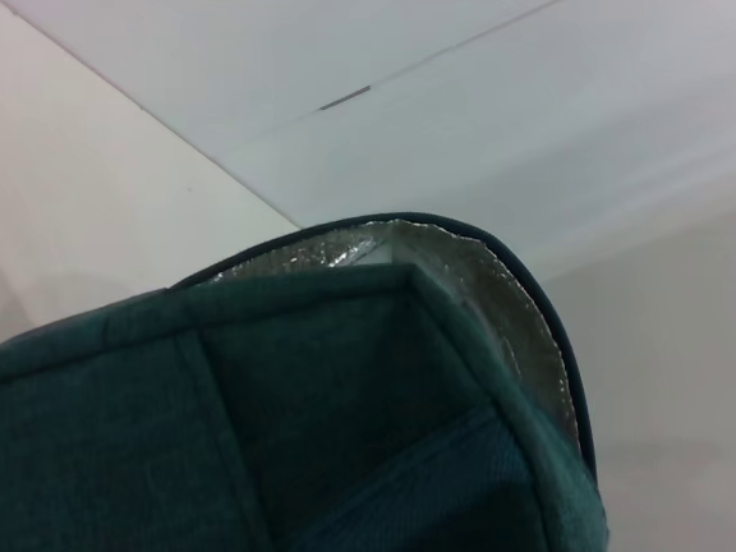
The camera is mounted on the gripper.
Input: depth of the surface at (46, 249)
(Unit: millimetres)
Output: 373 mm
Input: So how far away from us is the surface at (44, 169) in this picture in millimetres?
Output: 399 mm
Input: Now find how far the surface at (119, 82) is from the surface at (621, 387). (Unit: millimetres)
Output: 1191 mm
